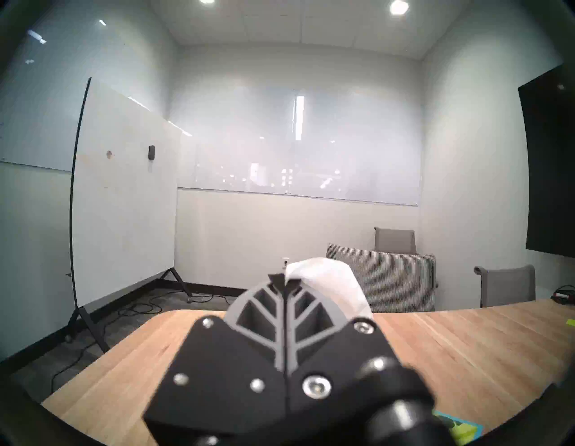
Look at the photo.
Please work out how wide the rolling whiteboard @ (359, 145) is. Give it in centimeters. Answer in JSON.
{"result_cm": 118.8}

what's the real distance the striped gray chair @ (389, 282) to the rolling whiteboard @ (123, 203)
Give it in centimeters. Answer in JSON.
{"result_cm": 182.2}

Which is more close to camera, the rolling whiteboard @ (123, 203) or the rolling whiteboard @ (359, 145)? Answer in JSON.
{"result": "rolling whiteboard @ (123, 203)"}

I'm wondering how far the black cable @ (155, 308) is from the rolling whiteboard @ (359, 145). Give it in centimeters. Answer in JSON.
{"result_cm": 265.4}

